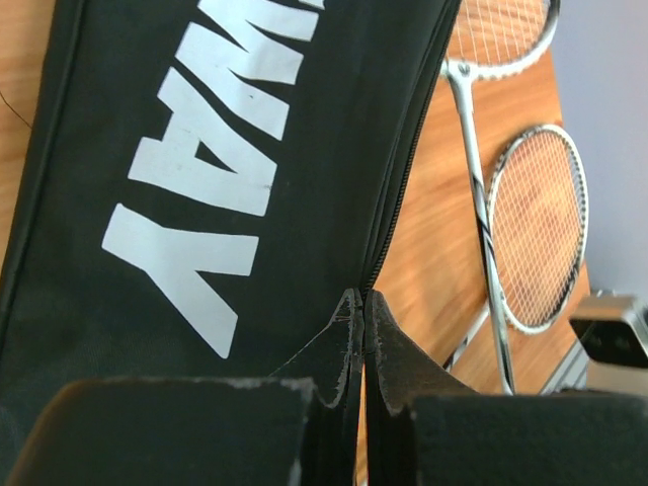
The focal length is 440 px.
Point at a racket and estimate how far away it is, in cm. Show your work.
Location: (537, 191)
Opposite edges: (537, 126), (537, 332)
Span in pixels = 332 - 126 = 206 px
Real span ≈ 21.5 cm
Distance = focal length * real span / span in pixels = 440 * 21.5 / 206 = 45.9 cm
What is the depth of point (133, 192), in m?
0.183
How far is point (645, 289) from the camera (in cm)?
58.6
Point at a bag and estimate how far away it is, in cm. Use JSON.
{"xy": [229, 115], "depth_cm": 19.6}
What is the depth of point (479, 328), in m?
0.391
